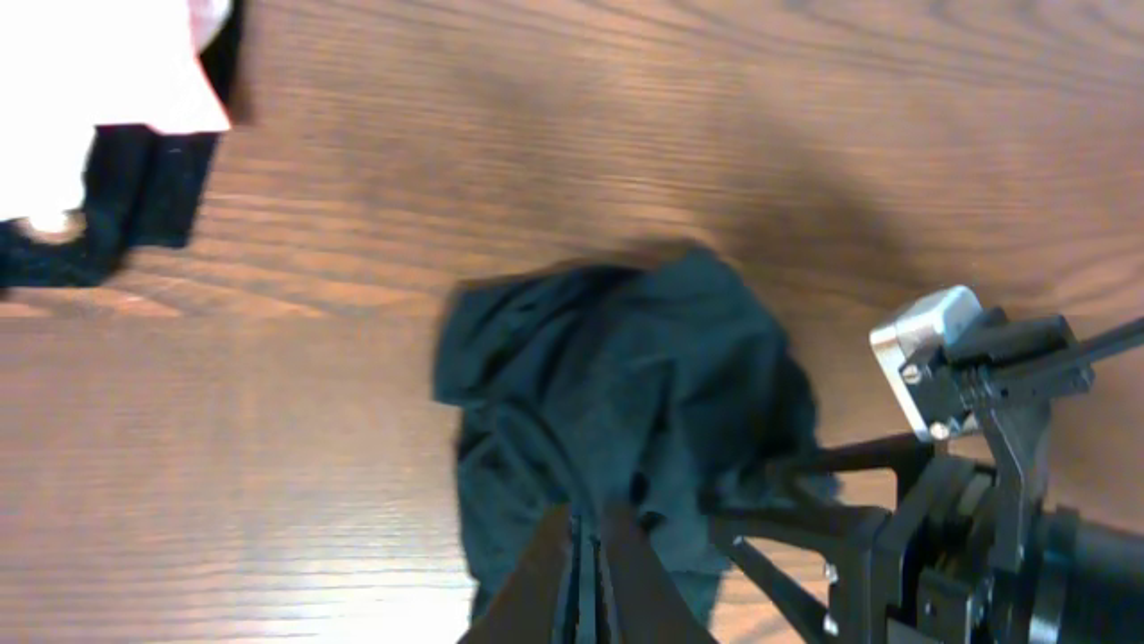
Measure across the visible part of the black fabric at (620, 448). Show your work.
Physical size ≈ 22.0 cm
Opposite edges: (458, 476), (814, 416)
Apparent size = sqrt((814 - 458)^2 + (476 - 416)^2) = 361 px
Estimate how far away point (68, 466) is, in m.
0.286
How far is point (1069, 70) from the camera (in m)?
0.492
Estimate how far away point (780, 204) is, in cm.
40.4
